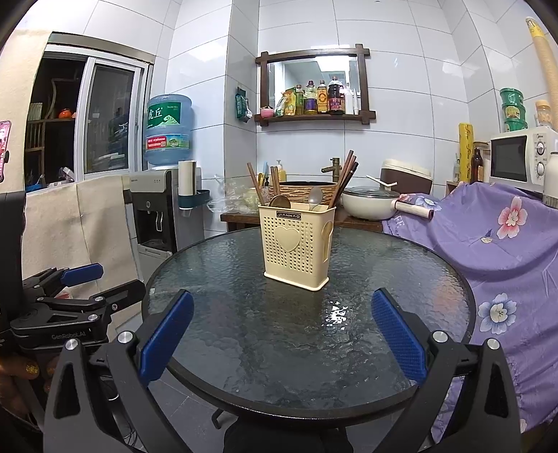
1. Depth check: is pixel <381, 151> in front of pixel <374, 362> from the camera's point of view? True or false?
false
2. Tell me which of pixel <154, 185> and pixel <410, 147> sits nearer to the lens.
pixel <154, 185>
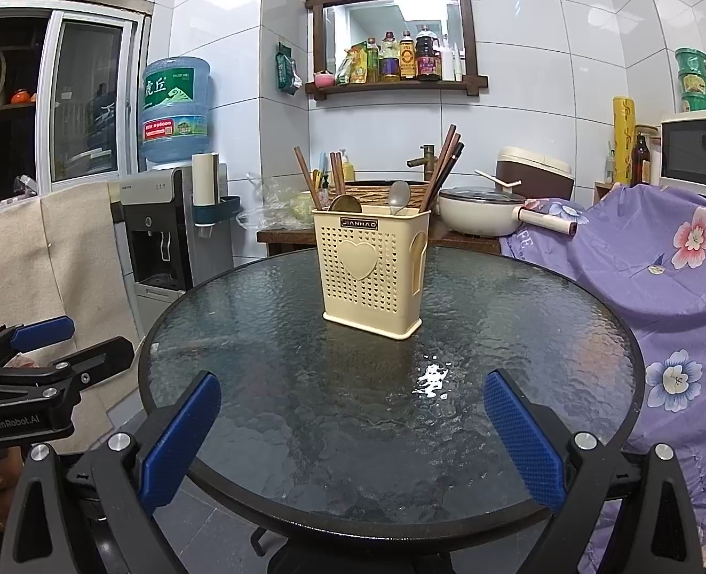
3. Depth check: is pixel <426, 273> in front of pixel <105, 129> from the camera's point of view? True or false?
true
4. Tell me which of pixel <418, 305> and pixel <511, 211> sits nearer to the lens.
pixel <418, 305>
